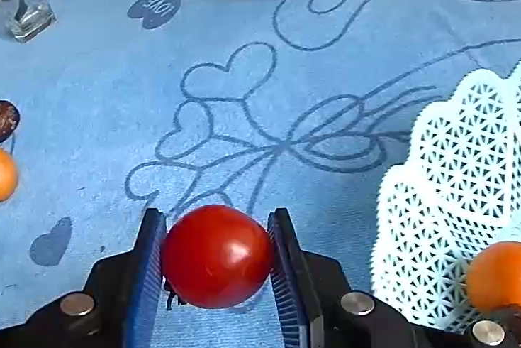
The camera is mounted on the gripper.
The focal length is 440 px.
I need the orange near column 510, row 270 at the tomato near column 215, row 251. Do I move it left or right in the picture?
Left.
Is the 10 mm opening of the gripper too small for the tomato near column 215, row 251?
Yes.
